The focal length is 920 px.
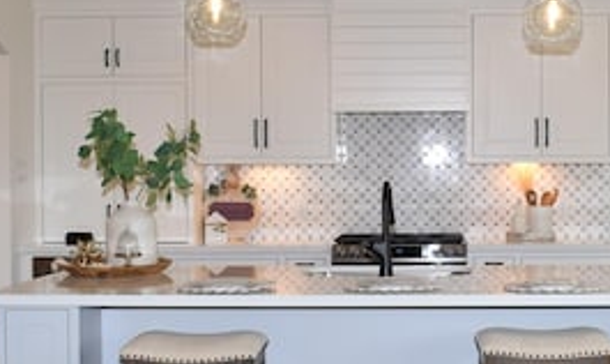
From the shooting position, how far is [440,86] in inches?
217

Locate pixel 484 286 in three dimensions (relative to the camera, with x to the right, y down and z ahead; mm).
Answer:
(695, 405, 3514)

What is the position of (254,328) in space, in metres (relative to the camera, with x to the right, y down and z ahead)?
(-0.20, 0.59, 3.83)

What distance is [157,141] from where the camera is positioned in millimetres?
5852

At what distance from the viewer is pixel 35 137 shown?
5.93 meters

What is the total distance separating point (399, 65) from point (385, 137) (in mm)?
580

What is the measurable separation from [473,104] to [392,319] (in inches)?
84.9

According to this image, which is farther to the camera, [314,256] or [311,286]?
[314,256]

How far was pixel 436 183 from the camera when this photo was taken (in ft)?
19.3

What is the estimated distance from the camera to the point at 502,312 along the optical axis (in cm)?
369

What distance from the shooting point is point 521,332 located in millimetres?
3361

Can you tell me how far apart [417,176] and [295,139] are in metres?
0.83

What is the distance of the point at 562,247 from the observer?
5341mm

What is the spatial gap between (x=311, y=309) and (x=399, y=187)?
2.27 metres

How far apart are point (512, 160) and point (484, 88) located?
470 mm

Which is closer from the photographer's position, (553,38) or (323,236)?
(553,38)

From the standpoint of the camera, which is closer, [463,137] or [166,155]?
[166,155]

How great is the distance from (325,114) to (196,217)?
3.48 feet

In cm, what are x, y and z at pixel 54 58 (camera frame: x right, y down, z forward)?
(-153, -77, 592)

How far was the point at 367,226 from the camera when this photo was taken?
5964mm

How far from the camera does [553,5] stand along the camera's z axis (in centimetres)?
382
